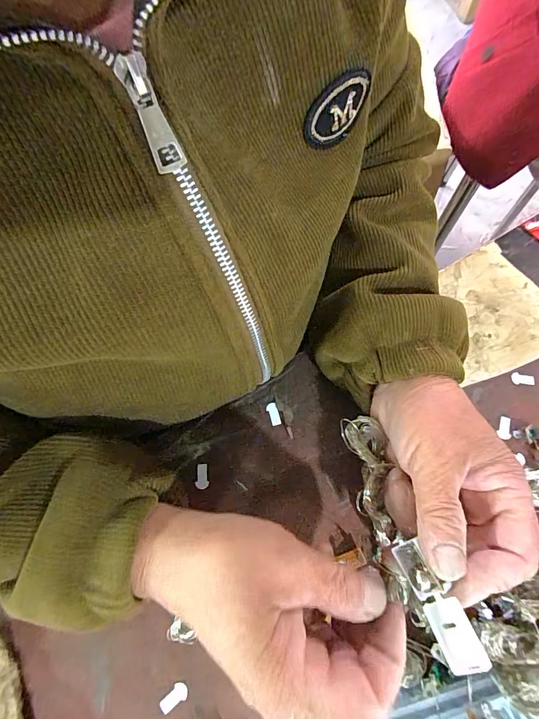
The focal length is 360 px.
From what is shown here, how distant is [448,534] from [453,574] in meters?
0.02

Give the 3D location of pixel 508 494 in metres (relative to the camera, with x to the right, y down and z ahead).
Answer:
(0.122, 0.069, 0.184)

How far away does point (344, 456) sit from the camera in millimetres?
271

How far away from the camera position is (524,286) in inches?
12.52

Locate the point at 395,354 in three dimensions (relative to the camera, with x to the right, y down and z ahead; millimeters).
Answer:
(76, -3, 218)

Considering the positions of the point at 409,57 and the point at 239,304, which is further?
the point at 409,57

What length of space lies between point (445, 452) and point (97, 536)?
17.6cm

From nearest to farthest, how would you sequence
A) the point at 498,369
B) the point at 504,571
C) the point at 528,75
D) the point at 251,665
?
the point at 251,665 → the point at 504,571 → the point at 498,369 → the point at 528,75

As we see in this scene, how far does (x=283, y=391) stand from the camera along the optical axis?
28.3 centimetres

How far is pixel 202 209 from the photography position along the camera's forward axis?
148mm

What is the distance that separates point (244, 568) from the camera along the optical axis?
0.16 metres

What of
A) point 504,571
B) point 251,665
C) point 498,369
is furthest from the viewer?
point 498,369

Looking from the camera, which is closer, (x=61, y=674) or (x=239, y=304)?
(x=239, y=304)

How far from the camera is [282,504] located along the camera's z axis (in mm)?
258

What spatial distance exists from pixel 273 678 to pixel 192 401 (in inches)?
5.54

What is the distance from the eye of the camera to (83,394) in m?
0.20

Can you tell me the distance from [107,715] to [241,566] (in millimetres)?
167

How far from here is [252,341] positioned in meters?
0.20

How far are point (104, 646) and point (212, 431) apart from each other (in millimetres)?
150

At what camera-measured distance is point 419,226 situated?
10.39 inches

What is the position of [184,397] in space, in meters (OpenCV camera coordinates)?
(-0.052, 0.023, 0.220)

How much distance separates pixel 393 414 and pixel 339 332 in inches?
2.46

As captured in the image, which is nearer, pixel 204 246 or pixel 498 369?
pixel 204 246
